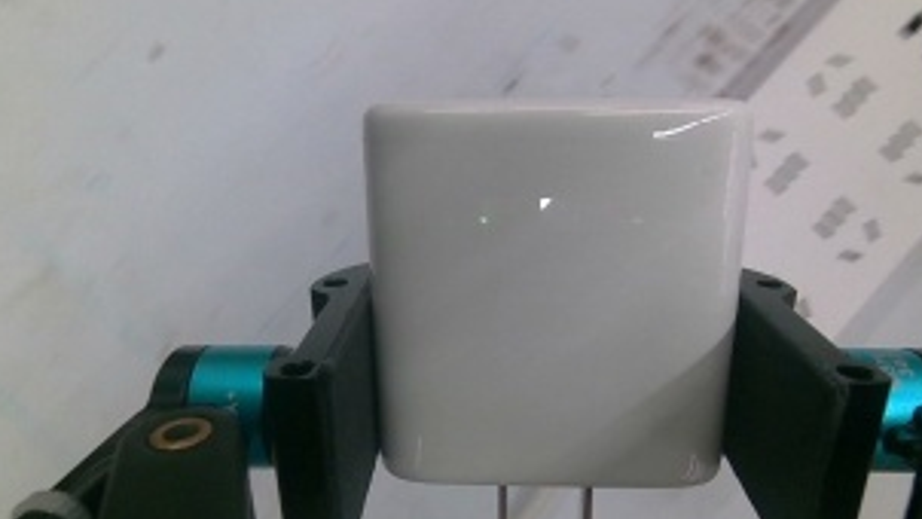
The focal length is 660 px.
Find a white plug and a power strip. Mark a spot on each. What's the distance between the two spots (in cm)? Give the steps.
White plug: at (554, 209), depth ≈ 8.4 cm
Power strip: at (892, 102), depth ≈ 26.7 cm
Offset across the image ≈ 17.3 cm
Depth offset = 26.7 - 8.4 = 18.3 cm
Total distance = sqrt(offset across the image^2 + depth offset^2) = sqrt(17.3^2 + 18.3^2) = 25.2 cm
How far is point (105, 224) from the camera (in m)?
0.271
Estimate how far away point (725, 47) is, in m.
0.297
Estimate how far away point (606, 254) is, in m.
0.086
